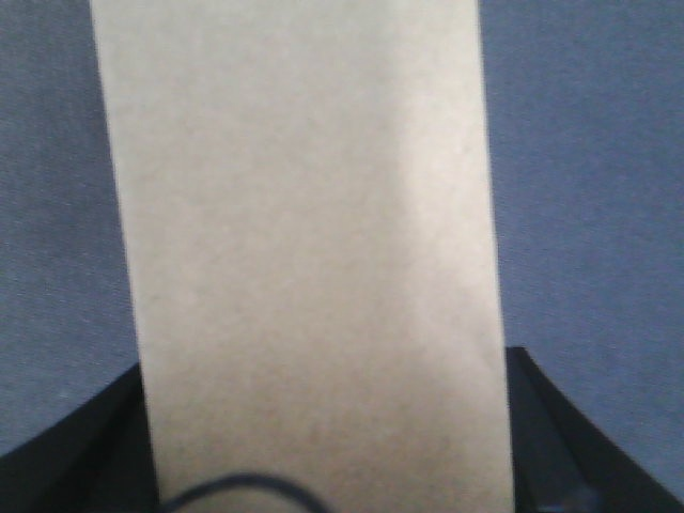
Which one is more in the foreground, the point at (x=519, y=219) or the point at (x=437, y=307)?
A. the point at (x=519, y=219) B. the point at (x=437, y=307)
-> B
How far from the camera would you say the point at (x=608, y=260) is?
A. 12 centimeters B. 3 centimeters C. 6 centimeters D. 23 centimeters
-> D
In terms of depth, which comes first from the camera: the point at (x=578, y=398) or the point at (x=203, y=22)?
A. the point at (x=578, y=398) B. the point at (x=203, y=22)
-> B
